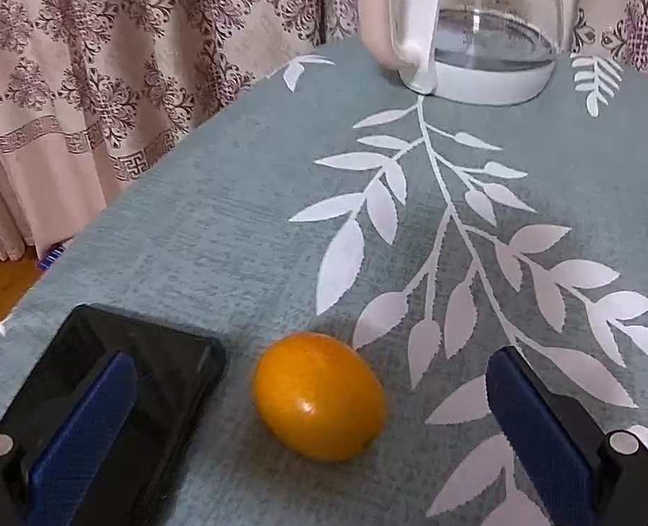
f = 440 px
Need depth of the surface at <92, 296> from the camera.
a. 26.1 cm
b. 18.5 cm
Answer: b
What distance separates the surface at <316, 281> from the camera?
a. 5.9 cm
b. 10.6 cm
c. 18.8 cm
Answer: c
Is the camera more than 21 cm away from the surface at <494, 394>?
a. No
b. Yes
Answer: a
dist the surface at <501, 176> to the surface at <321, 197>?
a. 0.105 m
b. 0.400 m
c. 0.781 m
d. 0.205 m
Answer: a
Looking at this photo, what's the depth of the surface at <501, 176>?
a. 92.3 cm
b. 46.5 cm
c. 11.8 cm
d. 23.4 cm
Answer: d
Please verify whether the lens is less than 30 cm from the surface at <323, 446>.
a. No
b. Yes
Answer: b
